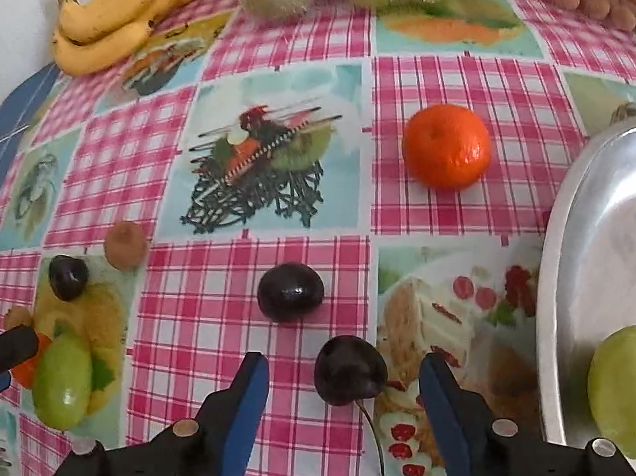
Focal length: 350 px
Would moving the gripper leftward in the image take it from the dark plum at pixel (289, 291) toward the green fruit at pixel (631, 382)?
No
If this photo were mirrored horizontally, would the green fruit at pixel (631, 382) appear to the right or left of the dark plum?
Left
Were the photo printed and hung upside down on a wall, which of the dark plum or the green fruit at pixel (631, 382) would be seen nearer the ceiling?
The green fruit
